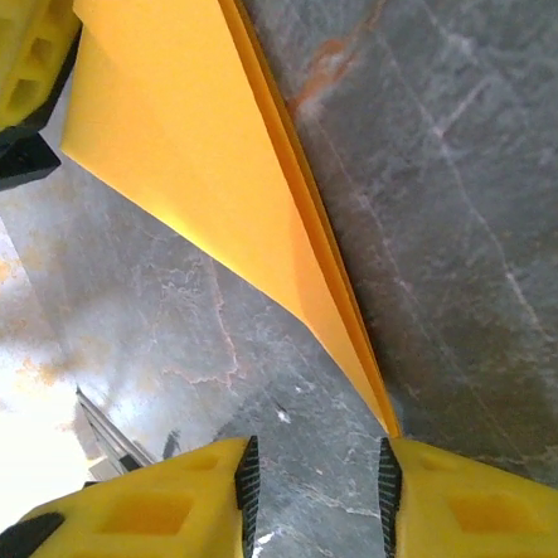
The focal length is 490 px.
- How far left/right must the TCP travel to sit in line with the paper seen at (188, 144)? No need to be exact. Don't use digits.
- Left: three centimetres.
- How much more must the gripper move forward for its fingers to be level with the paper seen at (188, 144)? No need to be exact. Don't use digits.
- Four centimetres.
